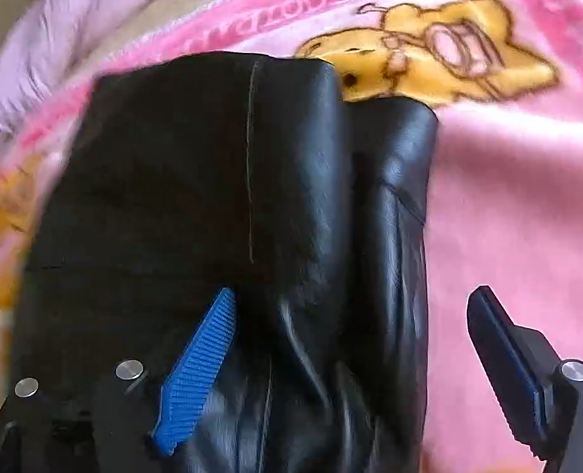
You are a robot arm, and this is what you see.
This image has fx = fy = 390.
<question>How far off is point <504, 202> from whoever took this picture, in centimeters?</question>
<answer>16.6</answer>
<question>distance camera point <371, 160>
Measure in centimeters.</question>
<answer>14.0</answer>
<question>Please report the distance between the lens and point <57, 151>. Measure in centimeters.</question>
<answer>47.2</answer>
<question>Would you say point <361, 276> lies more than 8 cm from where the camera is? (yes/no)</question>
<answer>yes</answer>
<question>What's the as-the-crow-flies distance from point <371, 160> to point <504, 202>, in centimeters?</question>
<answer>7.8</answer>
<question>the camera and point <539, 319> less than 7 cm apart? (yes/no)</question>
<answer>no</answer>
